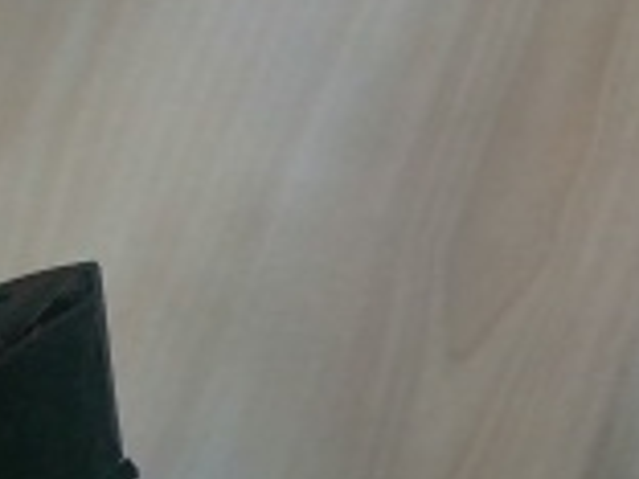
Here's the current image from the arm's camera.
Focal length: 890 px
The distance between the lens and the spot at (6, 141) is 247 mm.
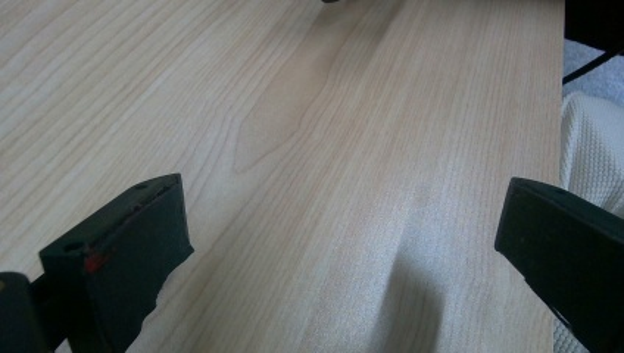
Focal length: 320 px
The distance between the lens and the spot at (327, 103) is 148 mm.
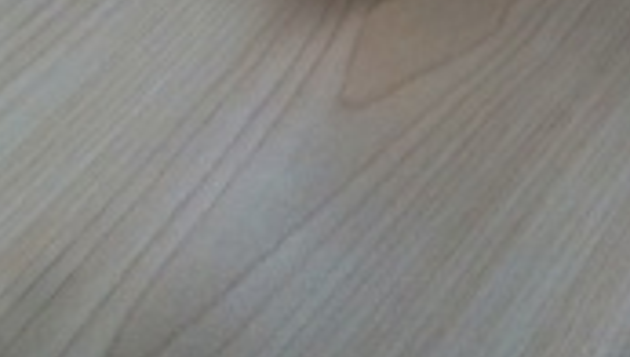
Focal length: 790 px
The distance between the lens and the spot at (191, 249) is 125 mm.
